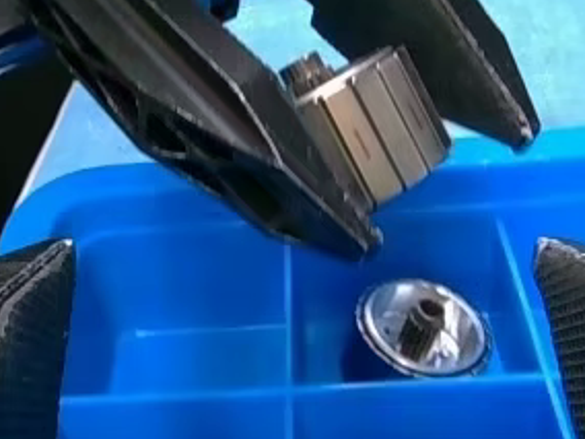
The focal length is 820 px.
<question>Is the spot at pixel <184, 99> located more distant from the camera compared to the spot at pixel <7, 332>? (Y/N)</question>
<answer>Y</answer>
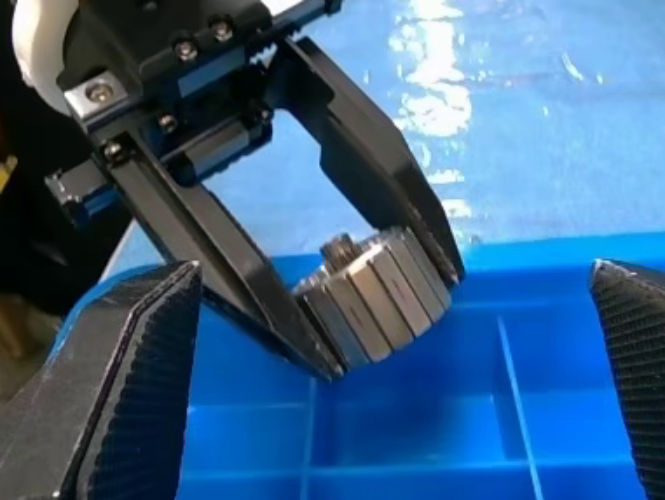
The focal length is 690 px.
<question>Is the spot at pixel <79, 465> located more distant from the camera compared to the spot at pixel <445, 23>? (Y/N)</question>
<answer>N</answer>
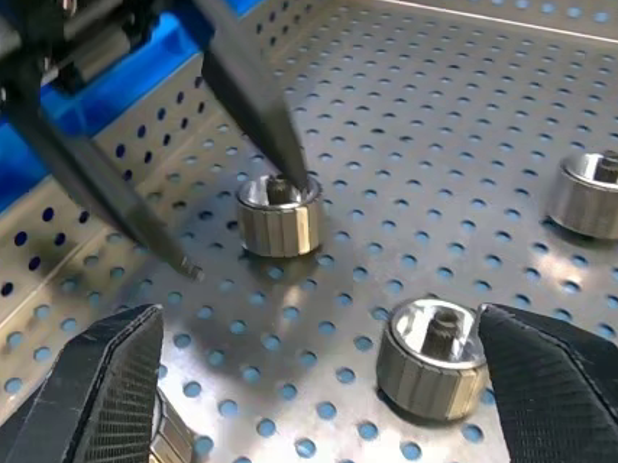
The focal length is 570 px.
<question>Is the spot at pixel <560, 55> located more distant from the camera compared to the spot at pixel <388, 132>? (Y/N)</question>
<answer>Y</answer>
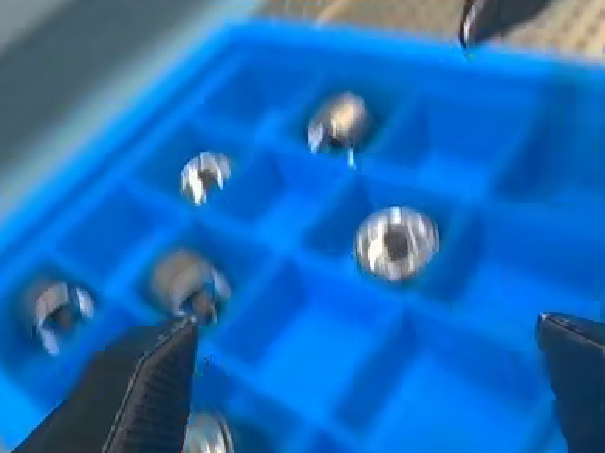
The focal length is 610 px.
<question>Is the spot at pixel <472, 201> located more distant from the camera compared to the spot at pixel <164, 258>? (Y/N)</question>
<answer>N</answer>
